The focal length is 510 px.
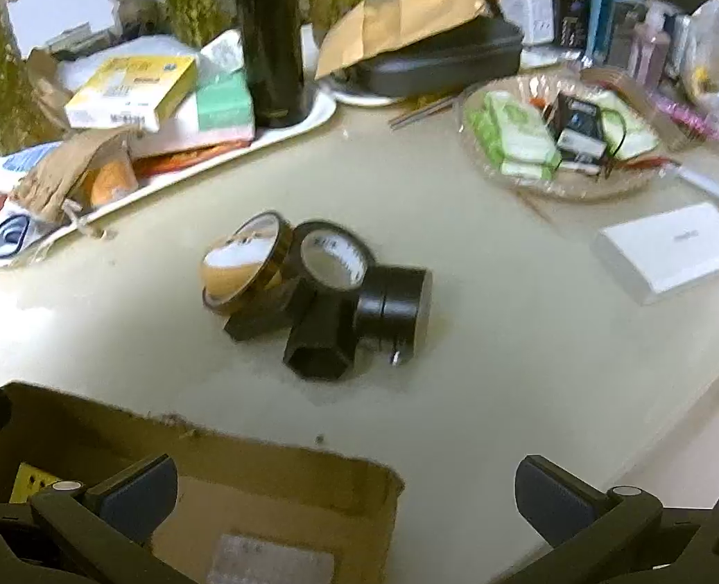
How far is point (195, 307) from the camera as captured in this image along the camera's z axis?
1.292ft

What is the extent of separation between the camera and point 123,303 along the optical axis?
39.9cm

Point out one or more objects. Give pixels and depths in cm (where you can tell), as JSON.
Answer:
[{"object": "white box", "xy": [674, 251], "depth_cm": 38.9}, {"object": "black cylinder", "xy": [397, 307], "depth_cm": 31.7}, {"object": "clear plastic blister tray", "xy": [272, 567]}, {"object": "black flask", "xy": [269, 26], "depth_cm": 47.5}, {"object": "black tape roll", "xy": [338, 262], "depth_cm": 38.1}, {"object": "amber tape roll", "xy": [245, 262], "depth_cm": 36.3}]

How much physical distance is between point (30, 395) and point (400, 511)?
0.230 meters

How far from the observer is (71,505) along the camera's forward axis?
2.94 inches

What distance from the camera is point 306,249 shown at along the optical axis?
1.209 feet

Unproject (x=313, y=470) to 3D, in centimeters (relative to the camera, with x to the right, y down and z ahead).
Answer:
(-2.2, 8.6, 24.2)

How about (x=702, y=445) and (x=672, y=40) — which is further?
(x=672, y=40)

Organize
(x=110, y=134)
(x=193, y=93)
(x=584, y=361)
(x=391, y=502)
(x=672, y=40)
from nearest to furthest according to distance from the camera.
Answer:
(x=391, y=502) → (x=584, y=361) → (x=110, y=134) → (x=193, y=93) → (x=672, y=40)

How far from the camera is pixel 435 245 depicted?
1.413 feet

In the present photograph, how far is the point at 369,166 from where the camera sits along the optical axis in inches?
20.14

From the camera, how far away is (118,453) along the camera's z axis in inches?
11.38

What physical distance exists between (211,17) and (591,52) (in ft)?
1.776

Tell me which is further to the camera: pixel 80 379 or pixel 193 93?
pixel 193 93

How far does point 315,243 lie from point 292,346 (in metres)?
0.094

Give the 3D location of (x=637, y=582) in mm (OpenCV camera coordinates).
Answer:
(38, 38, 55)

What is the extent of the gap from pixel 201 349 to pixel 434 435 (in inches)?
6.98

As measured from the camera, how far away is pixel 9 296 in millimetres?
413
